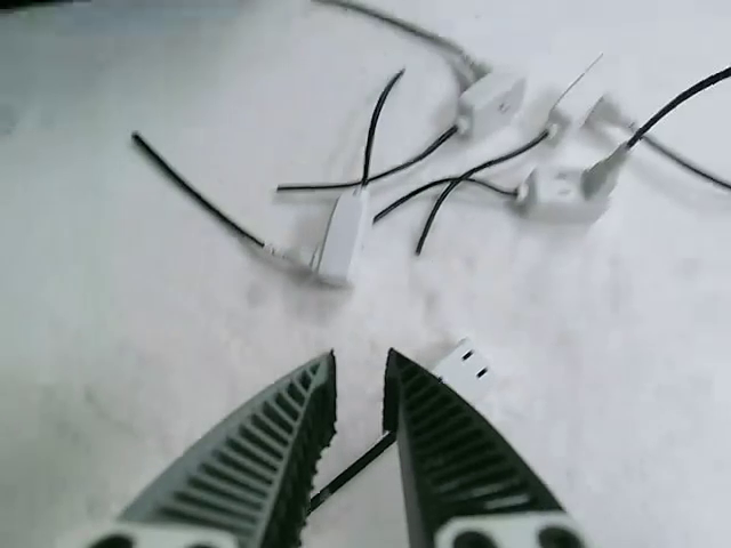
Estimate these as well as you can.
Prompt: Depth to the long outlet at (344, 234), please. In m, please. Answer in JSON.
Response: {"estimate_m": 0.294}

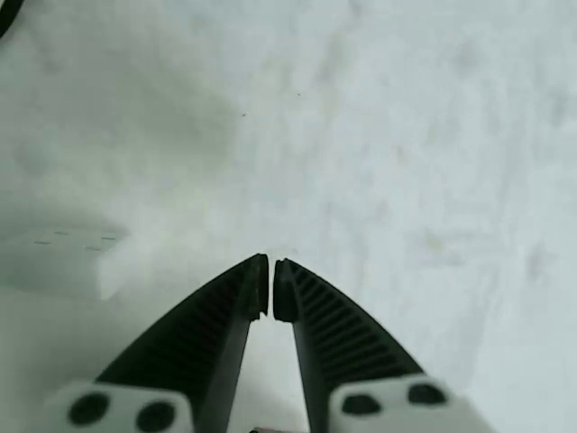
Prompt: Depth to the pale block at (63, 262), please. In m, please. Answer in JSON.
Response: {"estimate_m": 0.162}

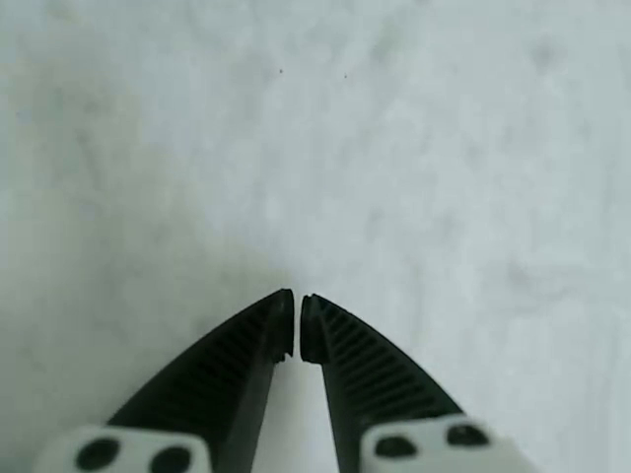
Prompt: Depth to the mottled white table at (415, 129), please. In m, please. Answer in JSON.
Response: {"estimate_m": 0.146}

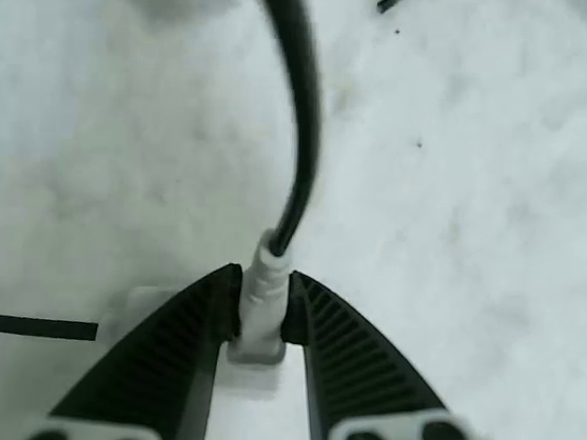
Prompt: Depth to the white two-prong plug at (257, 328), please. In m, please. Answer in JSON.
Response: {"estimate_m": 0.126}

